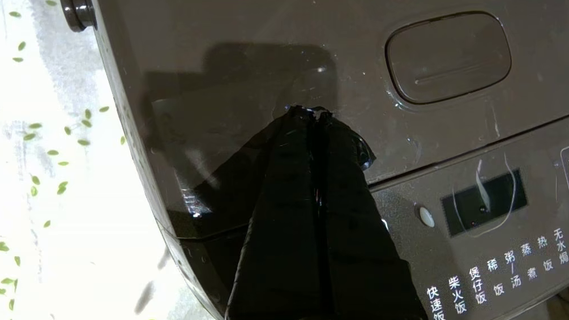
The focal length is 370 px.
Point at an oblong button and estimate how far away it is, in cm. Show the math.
Pixel: (448, 57)
Edge pixels: (437, 17), (459, 95)
Span in the image = √((459 − 437)² + (95 − 17)²) = 81 px
Actual span ≈ 3.1 cm
Depth = focal length × actual span ÷ span in the image = 370 × 3.1 ÷ 81 = 14.2 cm
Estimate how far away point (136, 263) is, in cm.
29.0
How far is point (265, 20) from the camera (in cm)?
12.7
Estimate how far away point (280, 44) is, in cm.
12.7
